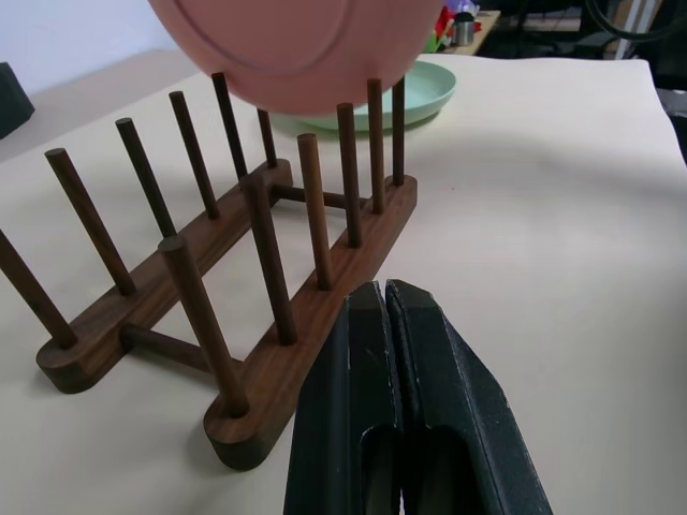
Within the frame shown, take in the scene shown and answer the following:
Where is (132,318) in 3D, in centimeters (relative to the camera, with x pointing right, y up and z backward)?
(-10.5, -2.9, -21.0)

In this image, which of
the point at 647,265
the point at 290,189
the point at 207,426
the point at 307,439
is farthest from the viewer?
the point at 290,189

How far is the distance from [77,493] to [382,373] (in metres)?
0.152

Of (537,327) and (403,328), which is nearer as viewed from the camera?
(403,328)

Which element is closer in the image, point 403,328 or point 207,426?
point 403,328

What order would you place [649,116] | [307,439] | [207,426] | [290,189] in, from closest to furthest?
1. [307,439]
2. [207,426]
3. [290,189]
4. [649,116]

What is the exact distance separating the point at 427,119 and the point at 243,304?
279 mm

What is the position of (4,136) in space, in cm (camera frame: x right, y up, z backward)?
(-38.0, 13.7, -46.8)

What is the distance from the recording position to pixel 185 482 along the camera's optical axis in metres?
0.155

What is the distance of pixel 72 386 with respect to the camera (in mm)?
188

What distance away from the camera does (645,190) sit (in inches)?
11.60

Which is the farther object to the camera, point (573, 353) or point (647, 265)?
point (647, 265)

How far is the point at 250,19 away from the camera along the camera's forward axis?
22.9 cm

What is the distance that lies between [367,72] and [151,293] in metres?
0.161

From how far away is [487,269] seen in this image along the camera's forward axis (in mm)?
238

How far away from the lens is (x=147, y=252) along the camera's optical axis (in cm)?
27.4

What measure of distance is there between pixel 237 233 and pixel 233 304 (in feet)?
0.196

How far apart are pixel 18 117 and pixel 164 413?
48.9 centimetres

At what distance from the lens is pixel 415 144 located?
0.372 meters

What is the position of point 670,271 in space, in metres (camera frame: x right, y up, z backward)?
(0.177, -0.007, -0.227)

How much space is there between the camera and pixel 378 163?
241mm

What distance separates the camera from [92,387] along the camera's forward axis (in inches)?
7.58

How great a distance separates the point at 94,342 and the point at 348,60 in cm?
18.6
